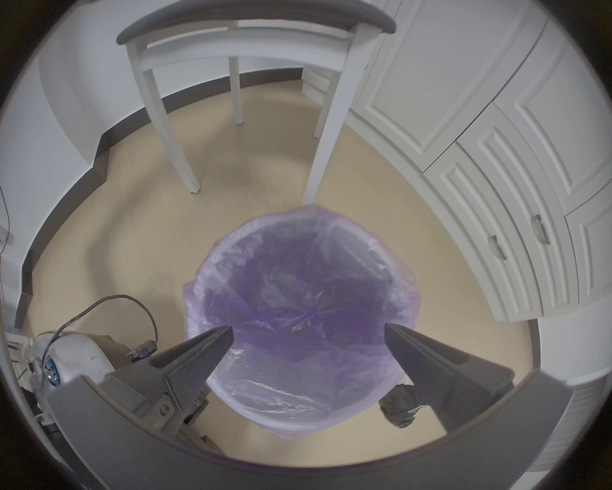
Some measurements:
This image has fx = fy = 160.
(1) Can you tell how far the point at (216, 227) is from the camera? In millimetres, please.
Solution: Roughly 398 mm.
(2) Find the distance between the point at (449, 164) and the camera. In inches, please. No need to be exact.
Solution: Roughly 17 in.
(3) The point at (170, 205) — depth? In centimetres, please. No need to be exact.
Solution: Roughly 39 cm.
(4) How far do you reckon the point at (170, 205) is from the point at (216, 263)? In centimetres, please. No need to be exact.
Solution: Roughly 42 cm.
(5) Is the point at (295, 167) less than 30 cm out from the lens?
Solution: No.
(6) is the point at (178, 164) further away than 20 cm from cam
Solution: Yes.
